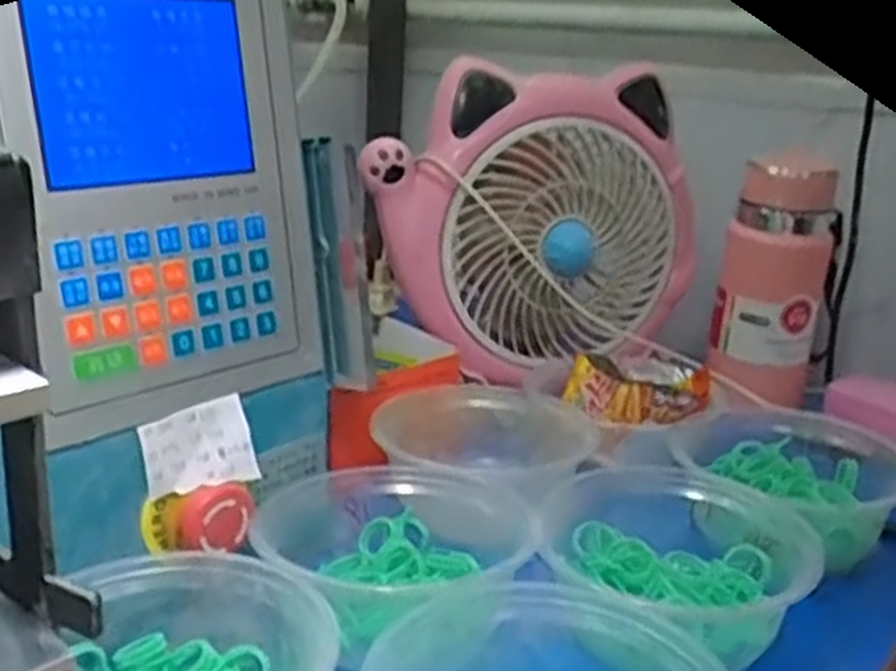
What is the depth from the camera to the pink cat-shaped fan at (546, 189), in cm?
69.7
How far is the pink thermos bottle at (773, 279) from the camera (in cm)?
71.1
